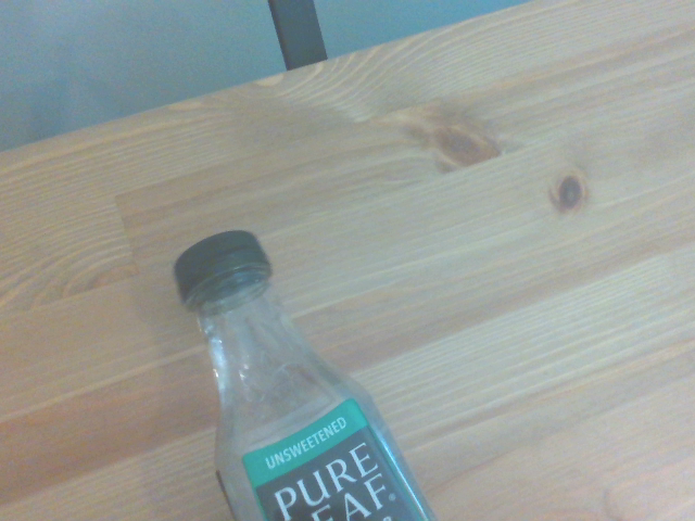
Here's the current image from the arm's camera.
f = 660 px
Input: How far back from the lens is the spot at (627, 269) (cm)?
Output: about 32.4 centimeters
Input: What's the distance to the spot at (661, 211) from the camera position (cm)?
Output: about 33.7 centimeters
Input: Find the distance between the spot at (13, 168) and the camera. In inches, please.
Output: about 12.3 inches
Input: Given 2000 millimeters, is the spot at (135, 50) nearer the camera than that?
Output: yes
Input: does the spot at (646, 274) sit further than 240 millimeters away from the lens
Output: yes
